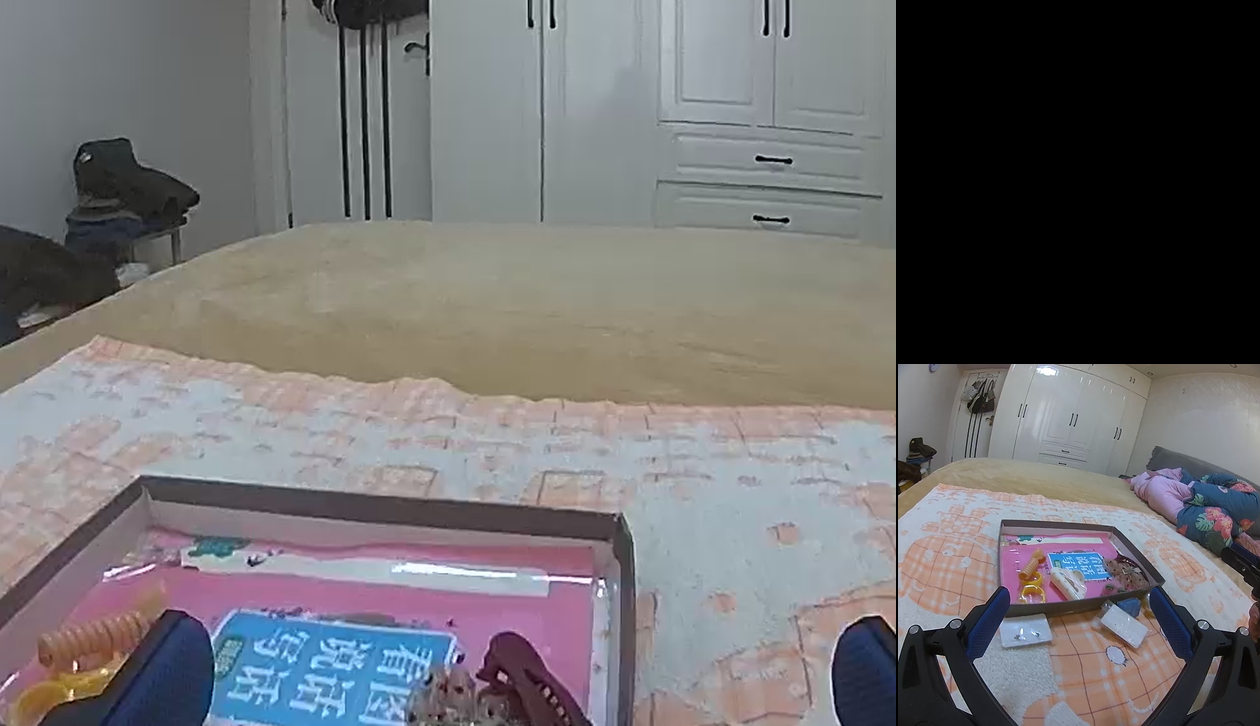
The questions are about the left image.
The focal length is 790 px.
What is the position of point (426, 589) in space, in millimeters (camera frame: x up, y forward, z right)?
(-123, 417, -13)

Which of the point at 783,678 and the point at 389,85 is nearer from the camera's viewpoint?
the point at 783,678

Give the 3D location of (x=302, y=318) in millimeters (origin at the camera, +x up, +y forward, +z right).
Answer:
(58, 992, -185)

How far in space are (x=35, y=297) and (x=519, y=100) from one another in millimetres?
1707

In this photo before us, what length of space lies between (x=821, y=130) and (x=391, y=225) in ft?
5.144

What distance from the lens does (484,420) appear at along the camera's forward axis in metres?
0.619

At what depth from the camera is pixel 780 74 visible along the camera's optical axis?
2358 mm

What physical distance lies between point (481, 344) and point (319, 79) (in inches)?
111.90

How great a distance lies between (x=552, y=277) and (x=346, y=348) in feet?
1.521

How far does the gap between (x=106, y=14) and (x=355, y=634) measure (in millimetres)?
2673

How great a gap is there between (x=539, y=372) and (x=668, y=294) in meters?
0.412

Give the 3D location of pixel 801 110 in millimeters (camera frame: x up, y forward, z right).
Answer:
(866, 2375, 1165)

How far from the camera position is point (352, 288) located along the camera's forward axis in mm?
1163

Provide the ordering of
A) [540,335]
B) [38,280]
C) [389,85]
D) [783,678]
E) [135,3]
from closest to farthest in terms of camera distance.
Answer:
[783,678] < [540,335] < [38,280] < [135,3] < [389,85]

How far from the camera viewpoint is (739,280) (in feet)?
3.889

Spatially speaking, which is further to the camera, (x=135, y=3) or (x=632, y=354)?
(x=135, y=3)

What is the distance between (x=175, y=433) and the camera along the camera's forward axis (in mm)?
633

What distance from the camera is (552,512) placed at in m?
0.429

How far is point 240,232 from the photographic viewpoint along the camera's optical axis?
3429 millimetres

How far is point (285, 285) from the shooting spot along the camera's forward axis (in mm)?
1180

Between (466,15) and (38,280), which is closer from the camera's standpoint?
(38,280)

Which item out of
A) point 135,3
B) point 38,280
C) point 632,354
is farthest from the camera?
point 135,3

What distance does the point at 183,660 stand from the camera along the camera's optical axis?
0.100m
